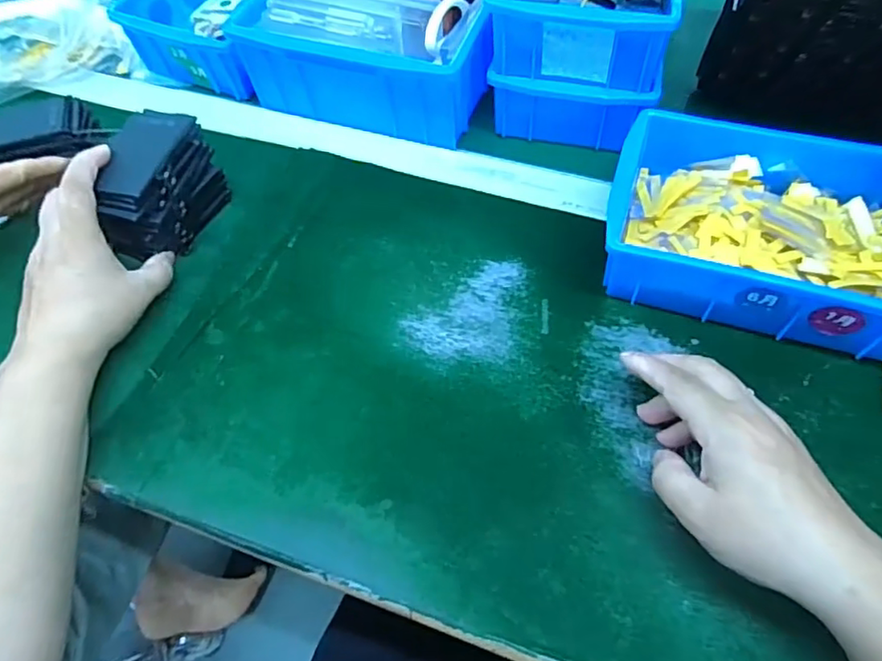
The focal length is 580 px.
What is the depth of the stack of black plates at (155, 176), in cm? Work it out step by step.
Edges: (144, 111), (143, 261)
Actual size ~ 11.0 cm
Apparent size = sqrt((144 - 143)**2 + (261 - 111)**2) = 150 px
Depth = focal length * actual size / apparent size = 580 * 11.0 / 150 = 42.5 cm
